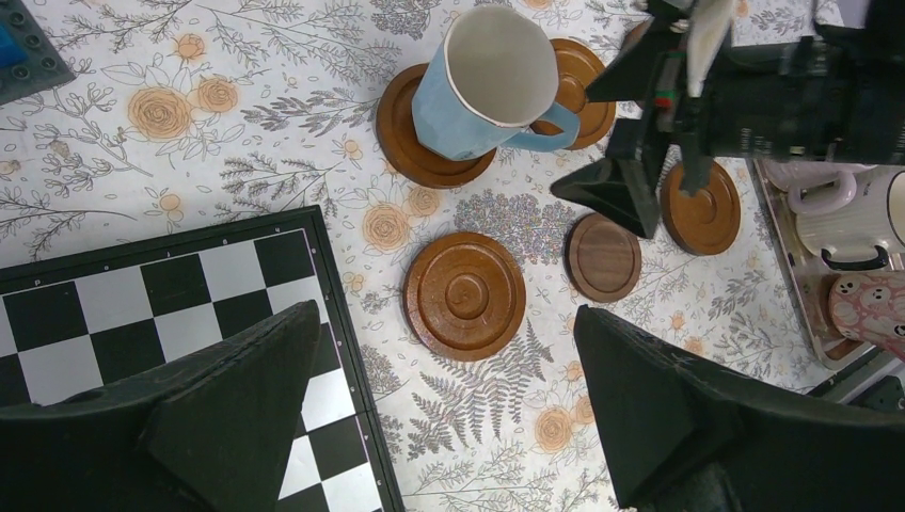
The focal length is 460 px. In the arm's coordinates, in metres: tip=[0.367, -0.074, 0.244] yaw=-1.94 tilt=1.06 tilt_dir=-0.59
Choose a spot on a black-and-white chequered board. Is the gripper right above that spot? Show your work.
Black-and-white chequered board: pixel (114, 309)
Spot straight below the gripper: (351, 323)
Offset right in the picture ≈ -0.151 m
Offset up in the picture ≈ 0.008 m
Picture right, in the arm's axes = (cos(yaw), sin(yaw)) = (cos(-1.94), sin(-1.94)) = (-0.361, -0.933)
Picture up, in the arm's axes = (-sin(yaw), cos(yaw)) = (0.933, -0.361)
Move = offset right × picture right + offset up × picture up = -0.151 × (-0.361, -0.933) + 0.008 × (0.933, -0.361) = (0.062, 0.138) m
Target = tip + move = (0.367, -0.074) + (0.062, 0.138) = (0.429, 0.064) m
Length of the move = √(0.062² + 0.138²) = 0.151 m
Lined up (within 0.02 m)? 0.151 ≥ 0.02, so no
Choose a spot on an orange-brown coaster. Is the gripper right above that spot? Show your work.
Orange-brown coaster: pixel (463, 288)
Spot straight below the gripper: (351, 323)
Offset right in the picture ≈ 0.097 m
Offset up in the picture ≈ 0.030 m
Picture right, in the arm's axes = (cos(yaw), sin(yaw)) = (cos(-1.94), sin(-1.94)) = (-0.361, -0.933)
Picture up, in the arm's axes = (-sin(yaw), cos(yaw)) = (0.933, -0.361)
Move = offset right × picture right + offset up × picture up = 0.097 × (-0.361, -0.933) + 0.030 × (0.933, -0.361) = (-0.007, -0.101) m
Target = tip + move = (0.367, -0.074) + (-0.007, -0.101) = (0.360, -0.175) m
Length of the move = √((-0.007)² + (-0.101)²) = 0.101 m
Lined up (within 0.02 m)? 0.101 ≥ 0.02, so no
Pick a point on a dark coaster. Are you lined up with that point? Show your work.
Dark coaster: pixel (601, 245)
Spot straight below the gripper: (351, 323)
Offset right in the picture ≈ 0.241 m
Offset up in the picture ≈ 0.076 m
Picture right, in the arm's axes = (cos(yaw), sin(yaw)) = (cos(-1.94), sin(-1.94)) = (-0.361, -0.933)
Picture up, in the arm's axes = (-sin(yaw), cos(yaw)) = (0.933, -0.361)
Move = offset right × picture right + offset up × picture up = 0.241 × (-0.361, -0.933) + 0.076 × (0.933, -0.361) = (-0.016, -0.252) m
Target = tip + move = (0.367, -0.074) + (-0.016, -0.252) = (0.351, -0.326) m
Length of the move = √((-0.016)² + (-0.252)²) = 0.253 m
Lined up (within 0.02 m)? 0.253 ≥ 0.02, so no
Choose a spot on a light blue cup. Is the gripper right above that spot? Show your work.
Light blue cup: pixel (485, 93)
Spot straight below the gripper: (351, 323)
Offset right in the picture ≈ 0.089 m
Offset up in the picture ≈ 0.177 m
Picture right, in the arm's axes = (cos(yaw), sin(yaw)) = (cos(-1.94), sin(-1.94)) = (-0.361, -0.933)
Picture up, in the arm's axes = (-sin(yaw), cos(yaw)) = (0.933, -0.361)
Move = offset right × picture right + offset up × picture up = 0.089 × (-0.361, -0.933) + 0.177 × (0.933, -0.361) = (0.133, -0.147) m
Target = tip + move = (0.367, -0.074) + (0.133, -0.147) = (0.500, -0.221) m
Length of the move = √(0.133² + (-0.147)²) = 0.198 m
Lined up (within 0.02 m)? 0.198 ≥ 0.02, so no
